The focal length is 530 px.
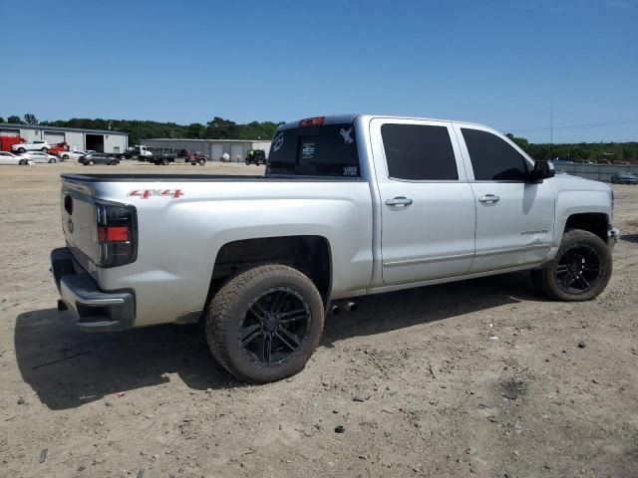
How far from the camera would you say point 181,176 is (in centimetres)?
405

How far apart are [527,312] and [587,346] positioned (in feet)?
3.27

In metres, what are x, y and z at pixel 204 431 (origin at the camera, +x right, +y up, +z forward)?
(-0.69, -1.17, 3.20)

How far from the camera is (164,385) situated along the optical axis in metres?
3.84

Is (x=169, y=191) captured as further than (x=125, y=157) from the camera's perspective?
No

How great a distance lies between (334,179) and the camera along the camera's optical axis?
13.5 ft

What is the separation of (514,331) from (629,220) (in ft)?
39.1

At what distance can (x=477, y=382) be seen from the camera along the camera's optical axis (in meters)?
3.90

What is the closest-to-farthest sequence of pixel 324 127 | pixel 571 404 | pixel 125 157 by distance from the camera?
pixel 571 404 → pixel 324 127 → pixel 125 157

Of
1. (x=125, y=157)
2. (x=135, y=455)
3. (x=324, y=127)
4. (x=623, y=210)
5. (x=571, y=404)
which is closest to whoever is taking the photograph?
(x=135, y=455)

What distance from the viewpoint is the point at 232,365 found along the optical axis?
3646 mm

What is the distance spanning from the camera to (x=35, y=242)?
9062 mm

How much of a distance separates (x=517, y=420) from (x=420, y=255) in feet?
5.21

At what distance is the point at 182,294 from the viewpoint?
3.48 meters

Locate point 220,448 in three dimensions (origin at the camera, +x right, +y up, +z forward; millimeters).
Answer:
(-563, -1204, 3025)

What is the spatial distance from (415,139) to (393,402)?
7.57ft

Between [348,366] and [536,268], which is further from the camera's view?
[536,268]

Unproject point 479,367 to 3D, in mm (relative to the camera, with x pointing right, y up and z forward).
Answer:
(1271, -1019, 4164)

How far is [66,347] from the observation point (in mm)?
4469

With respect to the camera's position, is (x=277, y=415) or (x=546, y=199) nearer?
(x=277, y=415)

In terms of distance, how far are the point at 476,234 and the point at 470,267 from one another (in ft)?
1.03

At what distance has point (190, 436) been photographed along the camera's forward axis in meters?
3.15

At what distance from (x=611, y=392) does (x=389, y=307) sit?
2.40m
